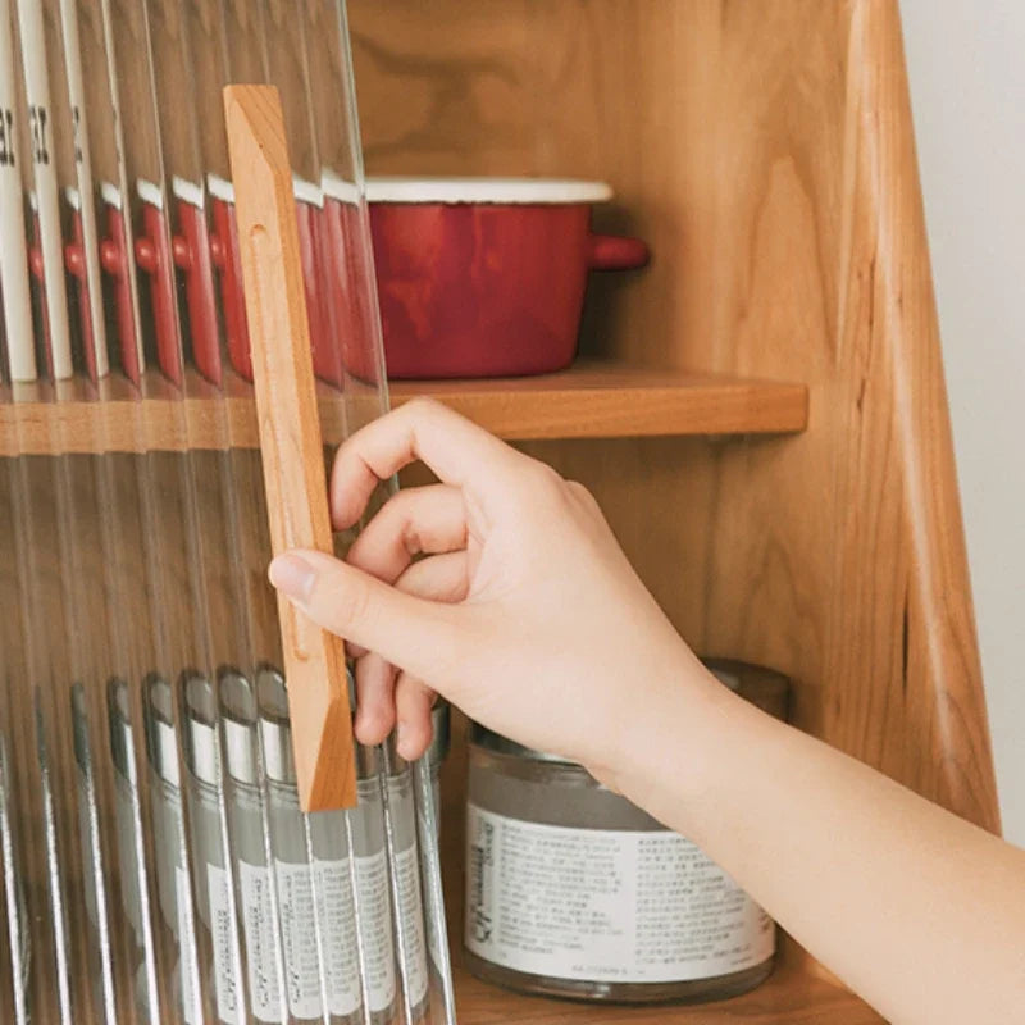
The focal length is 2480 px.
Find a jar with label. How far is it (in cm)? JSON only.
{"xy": [595, 889], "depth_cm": 99.3}
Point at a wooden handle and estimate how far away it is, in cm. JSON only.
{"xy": [291, 434], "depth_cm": 84.9}
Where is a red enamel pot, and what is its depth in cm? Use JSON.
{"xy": [486, 273], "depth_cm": 99.3}
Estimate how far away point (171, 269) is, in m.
0.87
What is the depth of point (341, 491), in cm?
87.6
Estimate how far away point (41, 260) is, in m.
0.85
